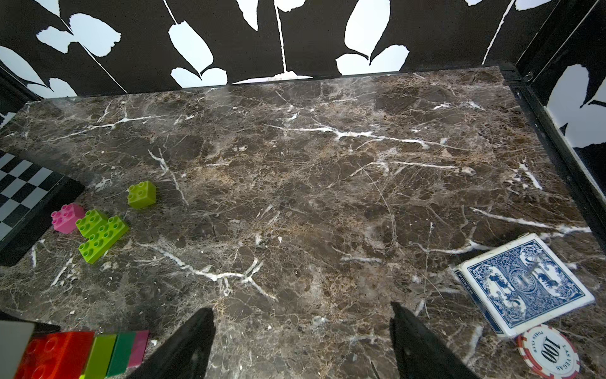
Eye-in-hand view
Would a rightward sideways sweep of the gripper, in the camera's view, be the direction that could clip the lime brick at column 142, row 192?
No
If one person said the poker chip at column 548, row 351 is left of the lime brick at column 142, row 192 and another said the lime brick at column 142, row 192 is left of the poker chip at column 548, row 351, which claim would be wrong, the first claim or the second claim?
The first claim
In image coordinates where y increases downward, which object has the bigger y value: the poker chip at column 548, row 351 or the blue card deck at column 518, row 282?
The poker chip
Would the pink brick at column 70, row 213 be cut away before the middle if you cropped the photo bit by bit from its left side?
Yes
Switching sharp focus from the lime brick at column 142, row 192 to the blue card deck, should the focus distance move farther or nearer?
Nearer
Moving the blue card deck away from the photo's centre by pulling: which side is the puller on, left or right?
Right
